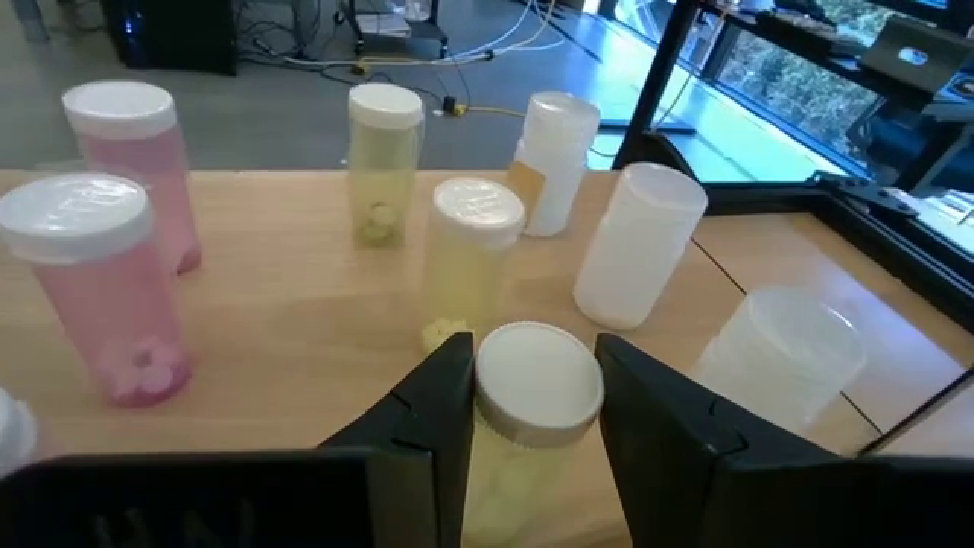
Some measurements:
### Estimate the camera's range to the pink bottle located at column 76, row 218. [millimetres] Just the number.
104

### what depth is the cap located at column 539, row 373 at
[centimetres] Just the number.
9.6

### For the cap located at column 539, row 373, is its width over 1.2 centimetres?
yes

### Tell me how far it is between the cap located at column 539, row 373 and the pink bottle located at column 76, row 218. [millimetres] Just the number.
104

